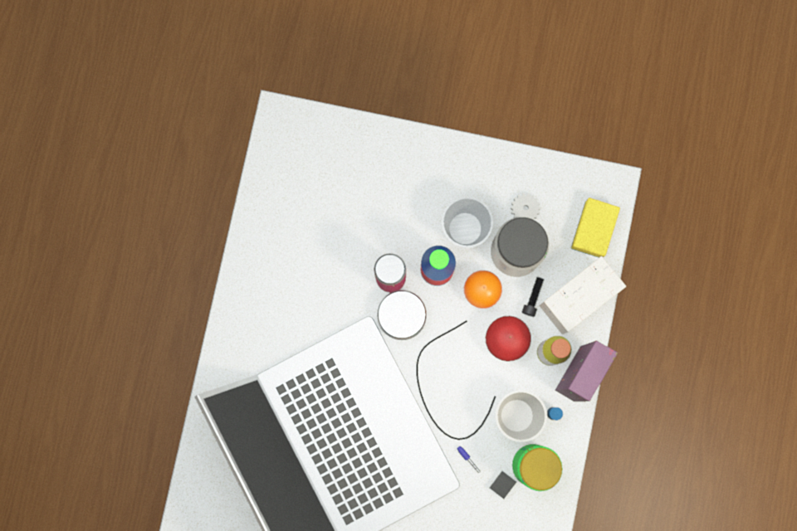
closer one? point (x=682, y=39) / the bottle near (x=437, y=265)
Answer: bottle near (x=437, y=265)
closer one? the block near (x=502, y=484) / point (x=792, y=57)
Answer: block near (x=502, y=484)
closer one? the sponge near (x=595, y=227) / point (x=109, y=89)
Answer: sponge near (x=595, y=227)
Depth to the cup near (x=520, y=416), please. Measure in metres.
Answer: 2.07
am i right that point (x=526, y=235) is further from camera than point (x=550, y=38)
Write 1 for yes and 0 for no.
Answer: 0
Point (x=341, y=362) is how far from the camera? Measure in metres.
Answer: 2.07
Say how far the sponge near (x=595, y=227) is from the block near (x=502, y=484). Measure in metres.
Answer: 0.47
how far away is point (x=383, y=149) from the camera in this shot
Measure in metres.
Answer: 2.13
